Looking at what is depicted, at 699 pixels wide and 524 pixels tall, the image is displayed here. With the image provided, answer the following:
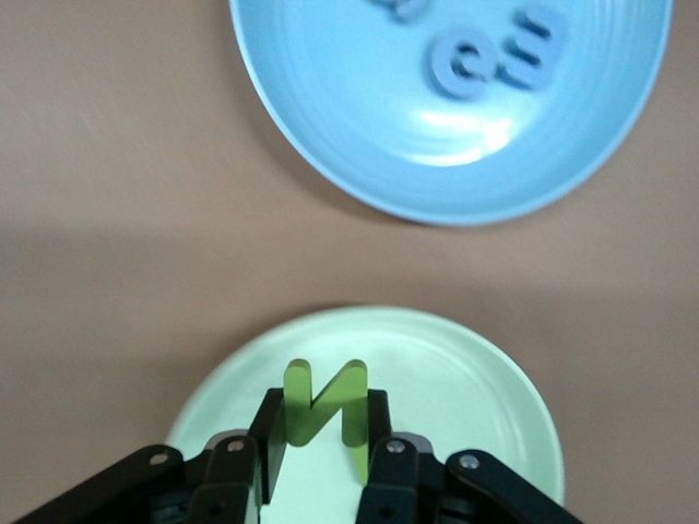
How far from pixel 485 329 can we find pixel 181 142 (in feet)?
0.601

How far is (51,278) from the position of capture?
20.2cm

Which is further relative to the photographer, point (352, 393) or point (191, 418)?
point (191, 418)

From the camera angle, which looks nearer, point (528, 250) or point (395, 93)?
point (395, 93)

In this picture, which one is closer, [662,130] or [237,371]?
[237,371]

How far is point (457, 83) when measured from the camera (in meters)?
0.210

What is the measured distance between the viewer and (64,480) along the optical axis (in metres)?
0.213

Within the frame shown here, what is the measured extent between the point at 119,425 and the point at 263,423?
124 mm

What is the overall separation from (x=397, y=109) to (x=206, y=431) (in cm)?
18.0

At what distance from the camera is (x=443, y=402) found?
225 millimetres

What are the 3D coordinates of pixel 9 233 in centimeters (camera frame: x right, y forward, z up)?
(-16.2, 19.8, 1.6)

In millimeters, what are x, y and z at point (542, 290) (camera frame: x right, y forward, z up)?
(104, 232, -13)

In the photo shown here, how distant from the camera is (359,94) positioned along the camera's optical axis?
206 mm

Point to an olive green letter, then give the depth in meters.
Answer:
[326, 400], 0.153 meters

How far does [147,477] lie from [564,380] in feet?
0.721

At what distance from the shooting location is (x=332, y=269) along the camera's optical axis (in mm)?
218

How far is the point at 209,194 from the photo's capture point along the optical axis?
20.7 centimetres

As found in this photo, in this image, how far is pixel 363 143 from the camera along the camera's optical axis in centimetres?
20.7
